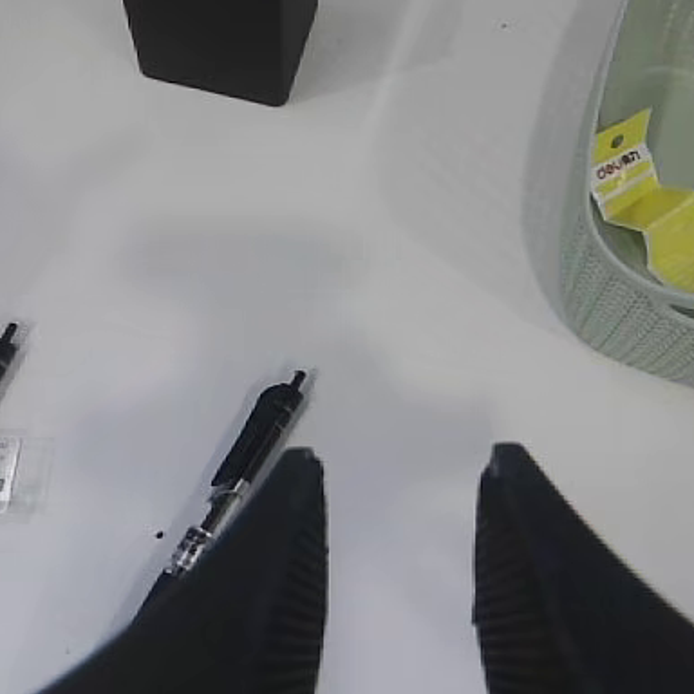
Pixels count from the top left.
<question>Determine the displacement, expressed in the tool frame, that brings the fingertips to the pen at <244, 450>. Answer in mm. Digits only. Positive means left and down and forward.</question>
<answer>[57, 132, 197]</answer>
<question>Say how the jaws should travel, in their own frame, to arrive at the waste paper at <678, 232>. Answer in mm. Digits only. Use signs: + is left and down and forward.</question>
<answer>[-136, 75, 284]</answer>
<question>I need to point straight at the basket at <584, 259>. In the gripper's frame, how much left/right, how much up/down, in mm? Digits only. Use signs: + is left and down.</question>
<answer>[-76, 58]</answer>
